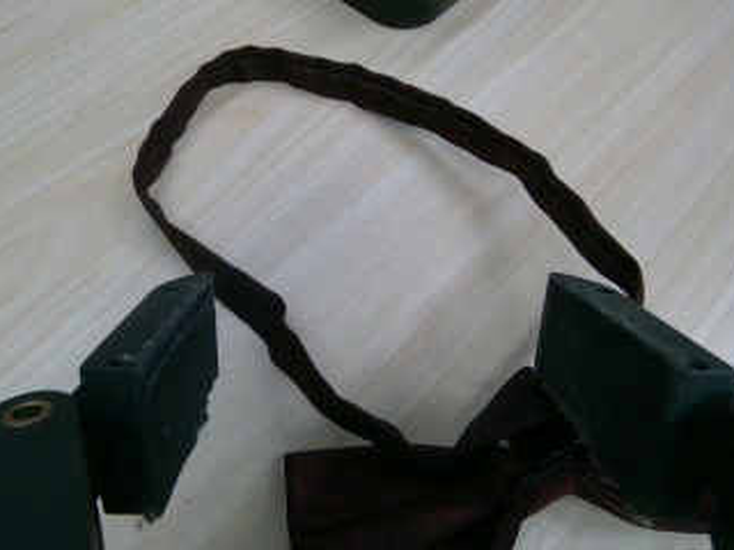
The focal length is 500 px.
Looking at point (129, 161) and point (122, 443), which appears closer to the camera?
point (122, 443)

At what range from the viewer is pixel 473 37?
199mm

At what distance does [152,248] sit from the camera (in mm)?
154

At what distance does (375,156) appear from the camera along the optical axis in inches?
6.82

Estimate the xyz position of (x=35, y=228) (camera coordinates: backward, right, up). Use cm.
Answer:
(-15.4, -10.8, 1.5)

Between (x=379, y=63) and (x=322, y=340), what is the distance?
0.112 m

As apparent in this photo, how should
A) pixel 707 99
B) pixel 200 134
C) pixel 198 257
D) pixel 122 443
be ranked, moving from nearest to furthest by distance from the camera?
1. pixel 122 443
2. pixel 198 257
3. pixel 200 134
4. pixel 707 99

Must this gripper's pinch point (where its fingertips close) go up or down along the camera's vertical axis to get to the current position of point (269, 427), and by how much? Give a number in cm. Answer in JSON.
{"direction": "down", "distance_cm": 3.4}

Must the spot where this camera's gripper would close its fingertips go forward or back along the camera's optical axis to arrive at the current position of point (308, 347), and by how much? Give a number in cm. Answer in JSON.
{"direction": "forward", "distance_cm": 3.1}

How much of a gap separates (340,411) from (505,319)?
0.187 feet

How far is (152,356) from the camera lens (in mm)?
69

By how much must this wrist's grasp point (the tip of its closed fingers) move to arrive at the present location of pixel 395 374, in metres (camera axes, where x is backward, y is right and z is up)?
(-0.030, 0.006, -0.021)

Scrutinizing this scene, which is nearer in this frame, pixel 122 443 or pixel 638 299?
pixel 122 443

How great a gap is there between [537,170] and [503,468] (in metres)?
0.099

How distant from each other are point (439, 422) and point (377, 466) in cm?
2.2

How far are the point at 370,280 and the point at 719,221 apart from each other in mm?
119

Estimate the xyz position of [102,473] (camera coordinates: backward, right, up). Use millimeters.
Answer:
(-66, -37, -28)

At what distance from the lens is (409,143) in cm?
17.7

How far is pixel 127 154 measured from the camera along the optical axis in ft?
0.549

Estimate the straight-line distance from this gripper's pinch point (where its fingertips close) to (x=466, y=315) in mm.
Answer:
48

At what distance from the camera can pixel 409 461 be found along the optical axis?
128 mm

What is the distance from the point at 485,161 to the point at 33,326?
154mm

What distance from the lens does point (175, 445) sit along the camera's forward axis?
3.01 inches

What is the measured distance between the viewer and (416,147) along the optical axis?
0.176m

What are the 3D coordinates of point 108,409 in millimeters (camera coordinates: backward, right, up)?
(-65, -35, -18)

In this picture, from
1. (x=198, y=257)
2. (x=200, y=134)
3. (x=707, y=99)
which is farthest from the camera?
(x=707, y=99)

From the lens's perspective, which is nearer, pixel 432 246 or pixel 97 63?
pixel 432 246
